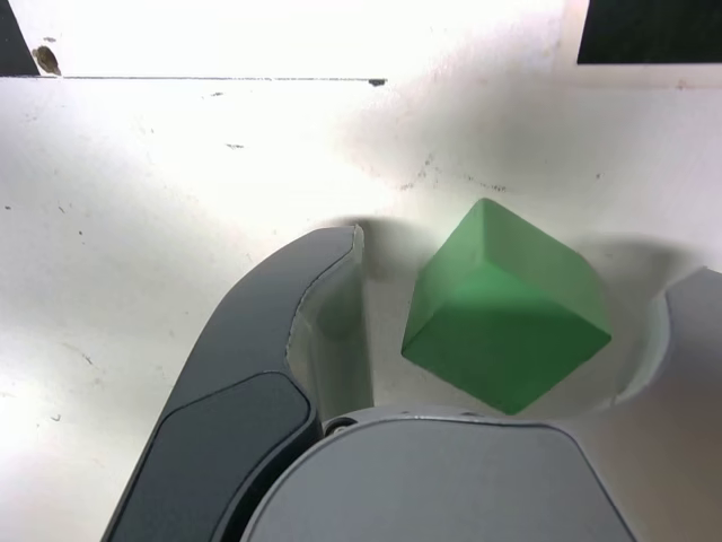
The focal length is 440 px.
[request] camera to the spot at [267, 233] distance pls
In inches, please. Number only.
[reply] 6.4
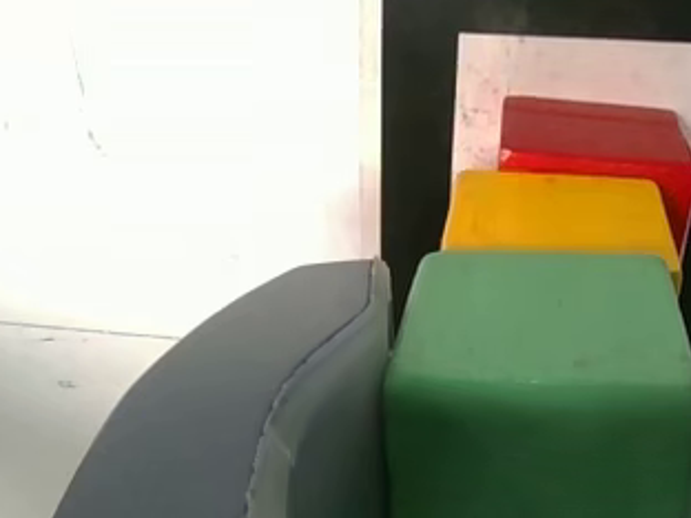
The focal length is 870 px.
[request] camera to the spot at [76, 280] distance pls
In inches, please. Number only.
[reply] 10.2
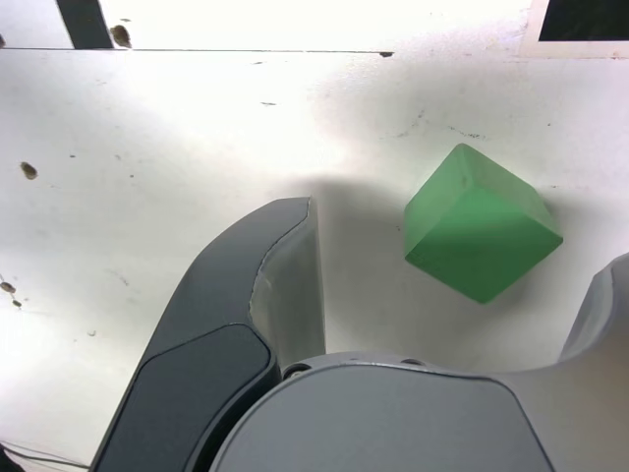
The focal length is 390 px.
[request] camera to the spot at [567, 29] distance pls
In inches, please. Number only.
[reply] 5.1
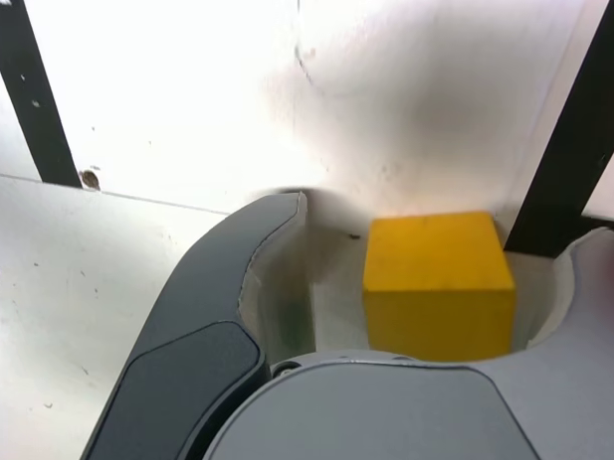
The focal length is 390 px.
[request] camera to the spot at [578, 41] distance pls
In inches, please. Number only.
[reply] 4.0
